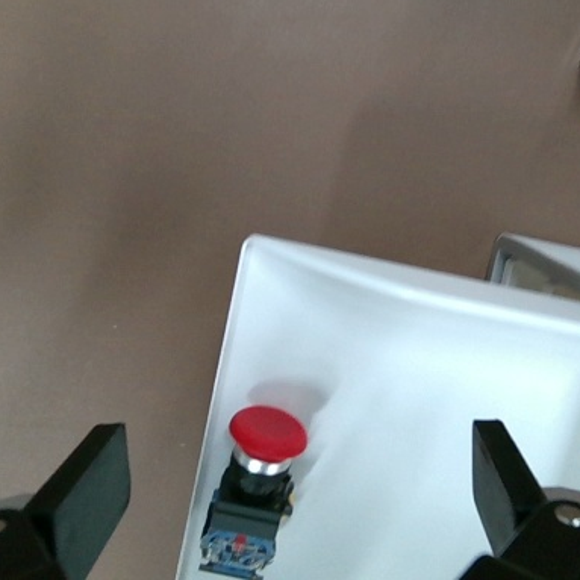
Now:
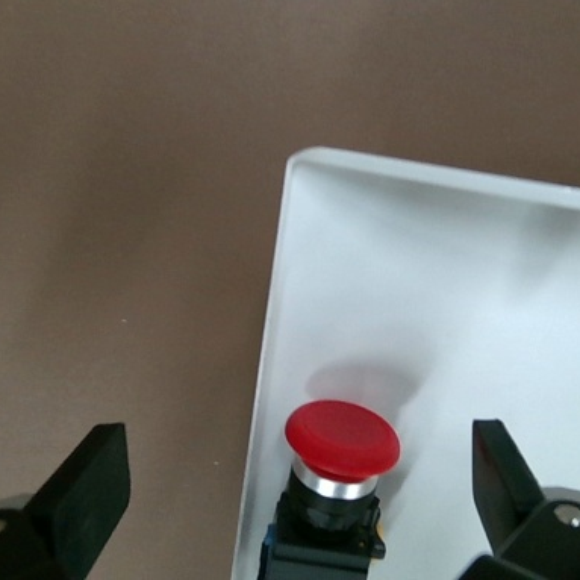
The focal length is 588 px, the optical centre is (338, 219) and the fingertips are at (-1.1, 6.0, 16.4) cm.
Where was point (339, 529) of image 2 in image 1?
[261, 494]
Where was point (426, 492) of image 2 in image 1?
[329, 474]
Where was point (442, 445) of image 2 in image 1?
[344, 442]
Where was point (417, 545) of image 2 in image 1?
[319, 510]
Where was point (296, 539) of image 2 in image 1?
[232, 499]
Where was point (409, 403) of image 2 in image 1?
[320, 411]
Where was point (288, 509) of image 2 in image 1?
[228, 479]
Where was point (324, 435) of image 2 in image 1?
[257, 430]
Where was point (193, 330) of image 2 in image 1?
[169, 339]
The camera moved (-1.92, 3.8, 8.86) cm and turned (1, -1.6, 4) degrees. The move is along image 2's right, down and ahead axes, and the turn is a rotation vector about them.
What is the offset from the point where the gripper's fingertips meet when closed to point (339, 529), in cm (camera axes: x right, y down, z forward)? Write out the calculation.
Same point in image 1: (261, 494)
Lens distortion: small
Without the rotation = (261, 494) rotated by (-1, 1.6, -4) degrees = (297, 510)
Parallax in x = 297 - 339 = -42 px
Pixels from centre = 297 - 338 = -41 px
Depth = (focal length × move right - pixels from centre × move ahead) / parallax = (588 × (-1.92) - (-41) × 8.86) / (-42) = (-1128.96 - (-363.26)) / (-42) = -765.7 / (-42) = 18.2 cm
Right of the camera ≈ 0.0 cm
Down from the camera ≈ 9.7 cm
From the fingertips = (right, down, depth) - fingertips = (0.0, 9.7, 18.2) - (-1.1, 6.0, 16.4) = (1.1, 3.7, 1.8) cm
If I closed now, would that point be between the fingertips? no
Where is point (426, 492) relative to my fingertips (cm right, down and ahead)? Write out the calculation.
Same point in image 1: (329, 474)
Lens distortion: small
Without the rotation = (329, 474) rotated by (-1, 1.6, -4) degrees = (364, 486)
Parallax in x = 364 - 426 = -62 px
Pixels from centre = 364 - 338 = 26 px
Depth = (focal length × move right - pixels from centre × move ahead) / parallax = (588 × (-1.92) - 26 × 8.86) / (-62) = (-1128.96 - 230.36) / (-62) = -1359.32 / (-62) = 21.9 cm
Right of the camera = (x - centre x) × depth / focal length = (426 - 338) × 21.9 / 588 = 3.3 cm
Down from the camera = (y - centre y) × depth / focal length = (492 - 219) × 21.9 / 588 = 10.2 cm
From the fingertips = (right, down, depth) - fingertips = (3.3, 10.2, 21.9) - (-1.1, 6.0, 16.4) = (4.4, 4.2, 5.5) cm
If I closed now, would that point be between the fingertips? no
